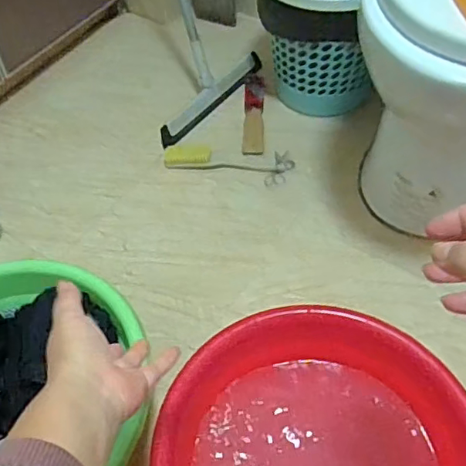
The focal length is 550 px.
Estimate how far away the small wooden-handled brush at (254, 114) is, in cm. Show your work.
Opposite edges: (254, 74), (253, 155)
Real size parallel to the image plane ≈ 16.6 cm
Apparent size = √((254 − 253)² + (155 − 74)²) = 81 px
Distance = focal length × real size ÷ apparent size = 550 × 16.6 ÷ 81 = 112.7 cm
